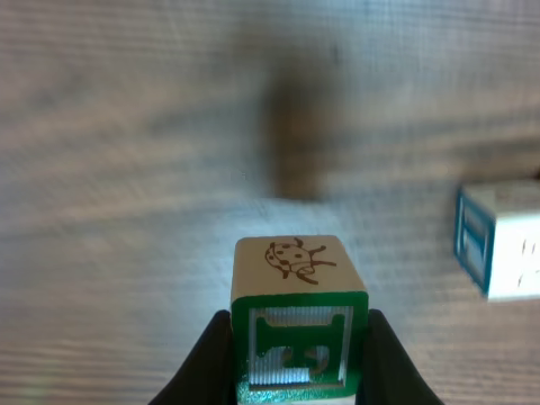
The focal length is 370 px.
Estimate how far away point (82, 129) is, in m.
0.133
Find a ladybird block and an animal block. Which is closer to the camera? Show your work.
Ladybird block: at (299, 298), depth ~ 7.6 cm
Animal block: at (524, 223), depth ~ 11.0 cm
Compare the depths: 7.6 < 11.0
Closer: ladybird block
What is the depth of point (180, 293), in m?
0.158
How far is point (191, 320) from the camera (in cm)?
16.3
